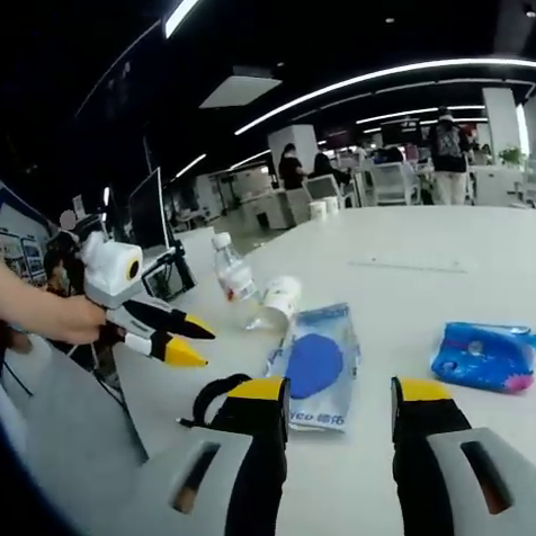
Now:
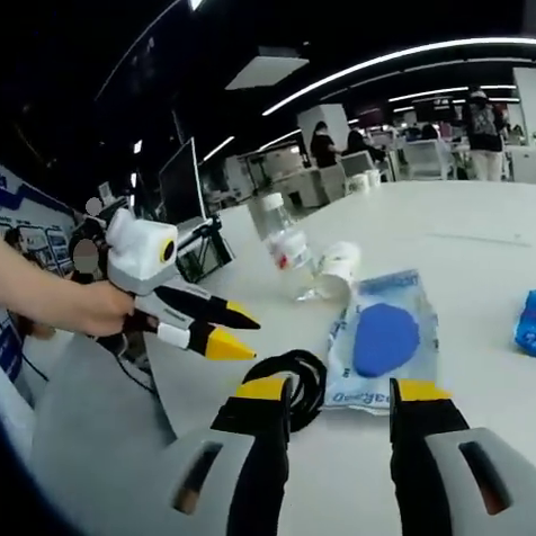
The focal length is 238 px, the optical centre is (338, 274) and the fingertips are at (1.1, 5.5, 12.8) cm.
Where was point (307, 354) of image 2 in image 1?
[248, 377]
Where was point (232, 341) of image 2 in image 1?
[188, 350]
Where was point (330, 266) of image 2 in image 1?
[271, 299]
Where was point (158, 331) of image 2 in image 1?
[125, 340]
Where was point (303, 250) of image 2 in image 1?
[248, 284]
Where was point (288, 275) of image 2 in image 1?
[236, 306]
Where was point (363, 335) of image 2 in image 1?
[295, 361]
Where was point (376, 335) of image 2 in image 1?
[306, 362]
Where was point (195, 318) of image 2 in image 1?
[156, 328]
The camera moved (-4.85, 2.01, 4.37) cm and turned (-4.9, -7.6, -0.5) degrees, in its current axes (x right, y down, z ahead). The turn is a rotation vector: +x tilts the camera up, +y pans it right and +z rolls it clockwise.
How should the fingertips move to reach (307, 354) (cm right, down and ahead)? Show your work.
Match in image 1: (248, 377)
Lens distortion: too large to triangulate
Estimated depth ≈ 27.0 cm
Right of the camera ≈ -3.6 cm
Down from the camera ≈ 9.4 cm
From the fingertips = (right, down, depth) - fingertips = (-3.6, 9.4, 27.0) - (1.1, 5.5, 12.8) = (-4.7, 3.9, 14.2) cm
Would the fingertips close on that exact spot? no
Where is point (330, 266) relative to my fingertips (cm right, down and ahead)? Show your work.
Match in image 1: (271, 299)
Lens distortion: too large to triangulate
Estimated depth ≈ 35.3 cm
Right of the camera = (x - centre x) * depth / focal length = (330 - 338) * 35.3 / 238 = -1.2 cm
Down from the camera = (y - centre y) * depth / focal length = (266 - 274) * 35.3 / 238 = -1.2 cm
From the fingertips = (right, down, depth) - fingertips = (-1.2, -1.2, 35.3) - (1.1, 5.5, 12.8) = (-2.3, -6.7, 22.5) cm
Would the fingertips close on that exact spot? no
